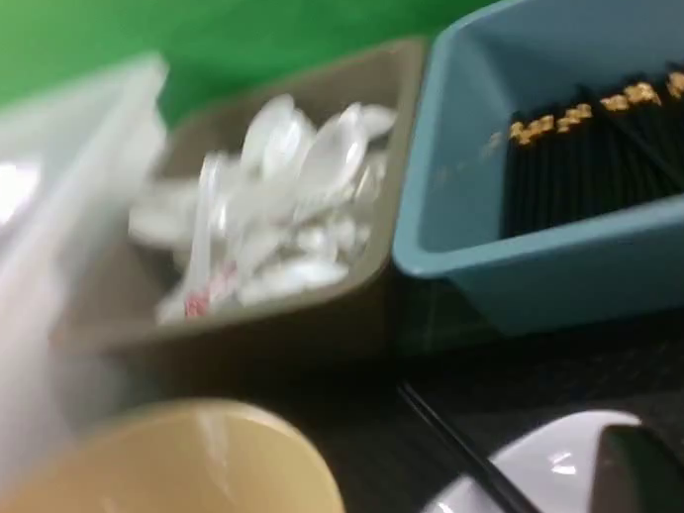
The spot at (287, 40) and the spot at (215, 356): which is further from the camera?
The spot at (287, 40)

Find the distance between the spot at (90, 28) and the camera. Roughly is fine. Write numbers in words.
Thirty inches

The spot at (215, 356) to the spot at (216, 138), how far? Roughly is fine. Write numbers in words.
Eleven inches

Farther one, the spot at (113, 310) or the spot at (216, 138)?
The spot at (216, 138)

Report the depth value at the spot at (439, 95). Roughly is fine. Write numbers in words.
Twenty-three inches

Tell me the distance from the camera to the spot at (48, 367). Roughly is fine. Write numbers in words.
Twenty-two inches

Distance between the spot at (48, 367) and the spot at (90, 28) please
Roughly is fine. Write numbers in words.
Thirteen inches

how far is it the spot at (287, 40) to the spot at (113, 310)
Roughly is fine. Write numbers in words.
Eleven inches

